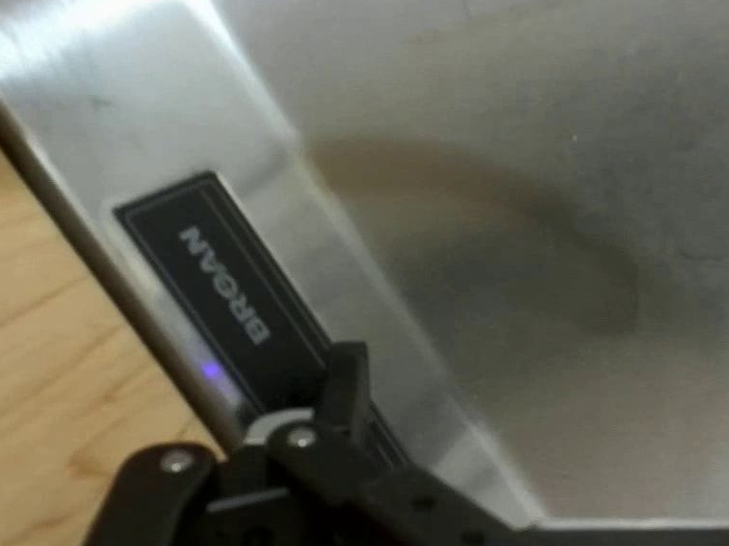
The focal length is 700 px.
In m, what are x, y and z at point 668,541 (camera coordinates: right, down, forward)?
(0.040, 0.036, 0.089)

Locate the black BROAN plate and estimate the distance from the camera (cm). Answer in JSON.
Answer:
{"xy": [223, 282], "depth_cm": 15.9}

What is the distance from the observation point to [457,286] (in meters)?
0.19

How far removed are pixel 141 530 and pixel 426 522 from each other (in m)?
0.04

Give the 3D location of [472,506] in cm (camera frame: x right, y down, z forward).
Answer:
(1.4, 3.0, 8.9)

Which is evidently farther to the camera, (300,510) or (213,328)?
(213,328)

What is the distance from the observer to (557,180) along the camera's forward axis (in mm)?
177

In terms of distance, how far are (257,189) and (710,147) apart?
0.365 feet

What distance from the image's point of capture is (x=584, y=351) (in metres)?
0.18

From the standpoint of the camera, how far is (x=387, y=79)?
0.18m

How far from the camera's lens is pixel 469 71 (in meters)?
0.18

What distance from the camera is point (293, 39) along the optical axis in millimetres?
183

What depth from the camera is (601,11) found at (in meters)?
0.17

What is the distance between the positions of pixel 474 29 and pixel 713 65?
0.06 meters

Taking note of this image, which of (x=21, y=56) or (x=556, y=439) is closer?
(x=21, y=56)

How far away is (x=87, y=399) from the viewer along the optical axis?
0.433 feet

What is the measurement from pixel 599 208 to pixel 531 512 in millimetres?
90

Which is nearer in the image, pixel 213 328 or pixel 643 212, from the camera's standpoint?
pixel 213 328
